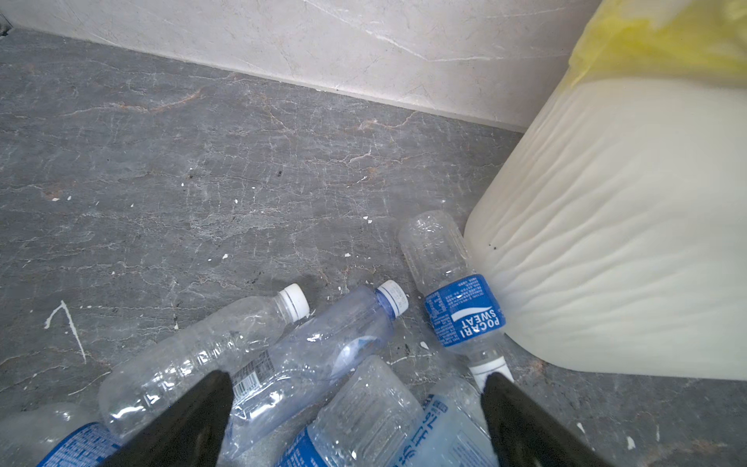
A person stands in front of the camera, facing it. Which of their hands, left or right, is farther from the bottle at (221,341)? Left.
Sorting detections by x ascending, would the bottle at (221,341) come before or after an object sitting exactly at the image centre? Before.
